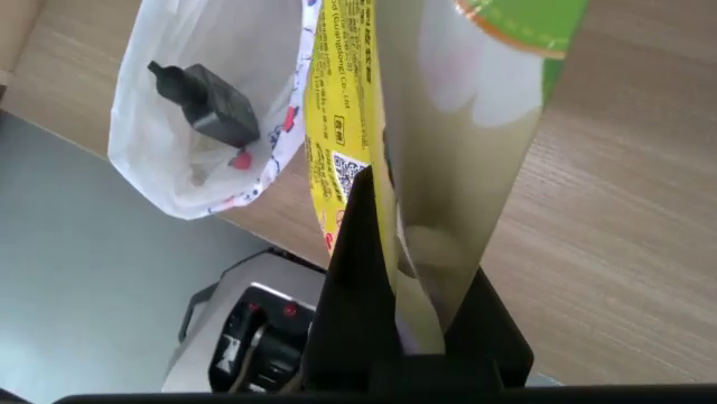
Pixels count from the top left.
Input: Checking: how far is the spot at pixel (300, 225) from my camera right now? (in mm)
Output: Its depth is about 429mm.
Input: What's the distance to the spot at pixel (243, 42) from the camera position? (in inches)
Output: About 18.1in from the camera.
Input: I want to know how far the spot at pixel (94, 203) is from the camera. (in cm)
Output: 129.2cm from the camera.
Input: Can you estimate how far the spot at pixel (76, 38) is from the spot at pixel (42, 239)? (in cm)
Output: Roughly 113.8cm.
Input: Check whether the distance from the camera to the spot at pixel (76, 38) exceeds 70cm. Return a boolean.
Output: false
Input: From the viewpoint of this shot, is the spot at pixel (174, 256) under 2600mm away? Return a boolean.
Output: true
